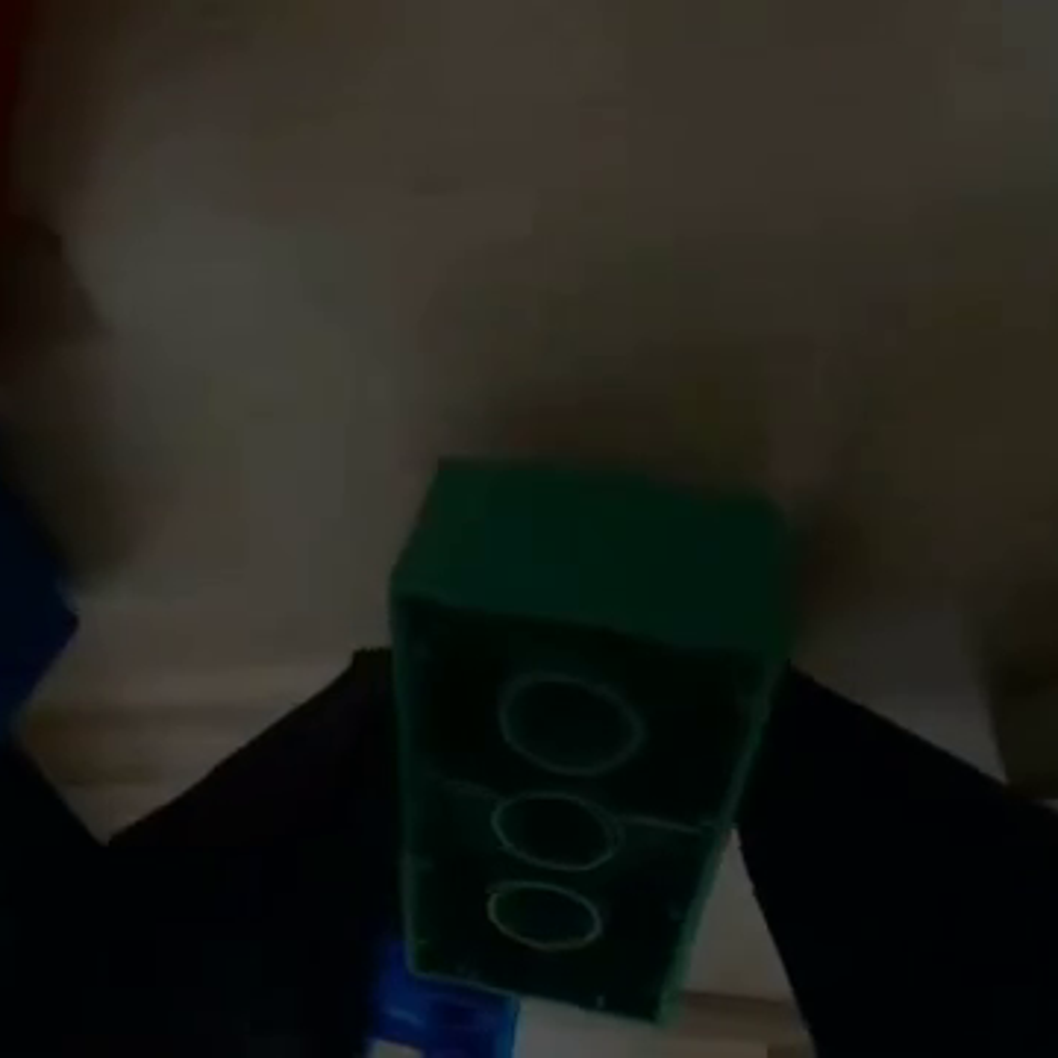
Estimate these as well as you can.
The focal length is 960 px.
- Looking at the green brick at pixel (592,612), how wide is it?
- Maybe 3.2 cm.
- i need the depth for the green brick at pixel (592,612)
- About 7.7 cm from the camera.
